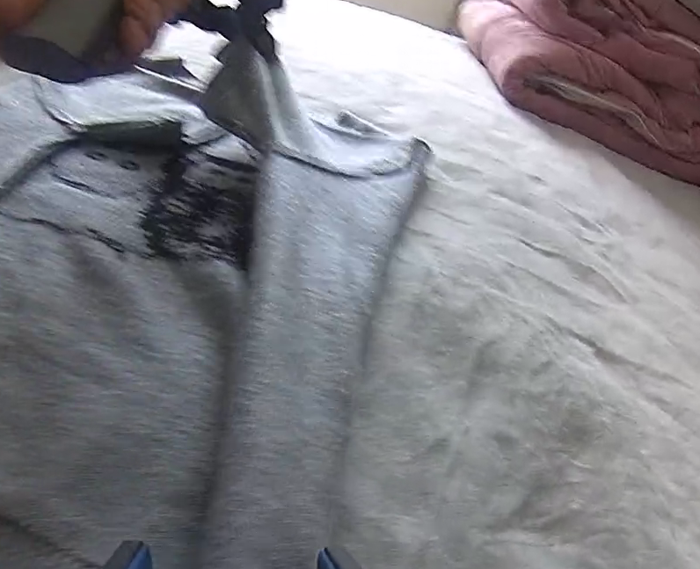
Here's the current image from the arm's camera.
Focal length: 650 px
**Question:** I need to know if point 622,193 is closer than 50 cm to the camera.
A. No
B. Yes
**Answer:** A

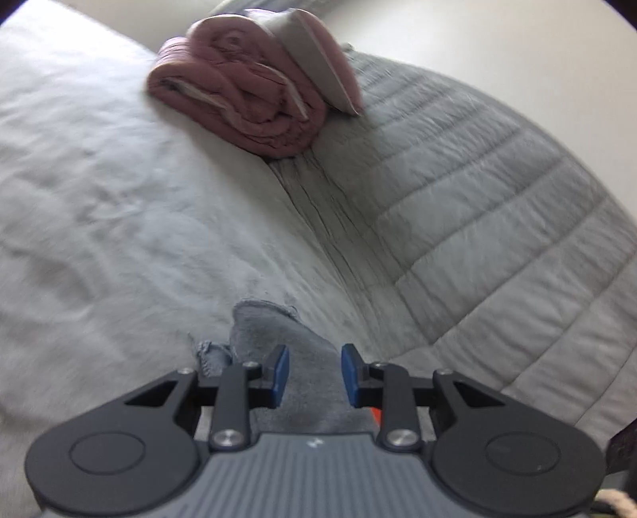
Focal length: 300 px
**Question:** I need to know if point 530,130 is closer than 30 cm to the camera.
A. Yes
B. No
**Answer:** B

